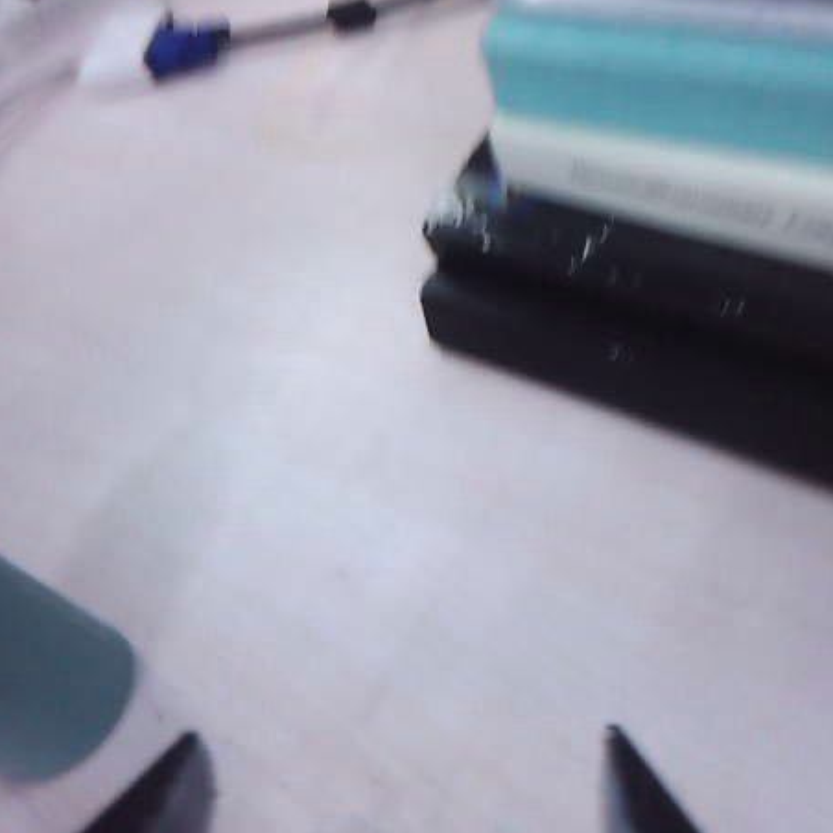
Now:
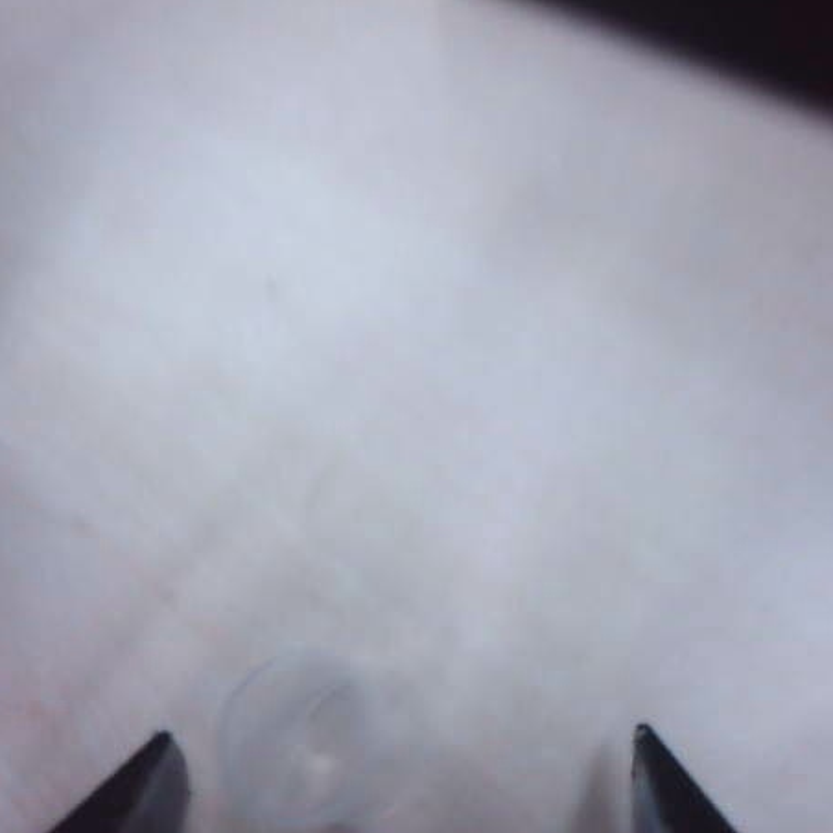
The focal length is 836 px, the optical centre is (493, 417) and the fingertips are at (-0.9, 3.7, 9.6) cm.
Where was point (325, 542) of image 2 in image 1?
[378, 742]
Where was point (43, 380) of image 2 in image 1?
[200, 646]
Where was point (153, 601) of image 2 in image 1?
[273, 788]
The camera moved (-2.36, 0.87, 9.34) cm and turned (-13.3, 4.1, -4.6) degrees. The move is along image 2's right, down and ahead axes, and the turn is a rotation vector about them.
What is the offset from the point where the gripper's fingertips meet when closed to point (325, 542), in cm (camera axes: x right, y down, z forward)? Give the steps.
Match in image 1: (378, 742)
Lens distortion: small
Corrected for the turn = (378, 742) rotated by (13.3, -4.1, 4.6) degrees = (308, 525)
Parallax in x = 308 - 325 = -17 px
Pixels from centre = 308 - 493 = -185 px
Depth = (focal length · move right - pixels from centre · move ahead) / parallax = (836 · (-2.36) - (-185) · 9.34) / (-17) = (-1972.96 - (-1727.9)) / (-17) = -245.06 / (-17) = 14.4 cm
Right of the camera = (x - centre x) · depth / focal length = (325 - 493) · 14.4 / 836 = -2.9 cm
Down from the camera = (y - centre y) · depth / focal length = (542 - 417) · 14.4 / 836 = 2.2 cm
Offset = (right, down, depth) - fingertips = (-2.9, 2.2, 14.4) - (-0.9, 3.7, 9.6) = (-2.0, -1.5, 4.8) cm
Between the fingers? no
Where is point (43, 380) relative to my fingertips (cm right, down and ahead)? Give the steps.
Match in image 1: (200, 646)
Lens distortion: small
Corrected for the turn = (200, 646) rotated by (13.3, -4.1, 4.6) degrees = (132, 424)
Parallax in x = 132 - 43 = 89 px
Pixels from centre = 132 - 493 = -361 px
Depth = (focal length · move right - pixels from centre · move ahead) / parallax = (836 · (-2.36) - (-361) · 9.34) / 89 = (-1972.96 - (-3371.74)) / 89 = 1398.78 / 89 = 15.7 cm
Right of the camera = (x - centre x) · depth / focal length = (43 - 493) · 15.7 / 836 = -8.5 cm
Down from the camera = (y - centre y) · depth / focal length = (380 - 417) · 15.7 / 836 = -0.7 cm
Offset = (right, down, depth) - fingertips = (-8.5, -0.7, 15.7) - (-0.9, 3.7, 9.6) = (-7.6, -4.4, 6.1) cm
Between the fingers? no
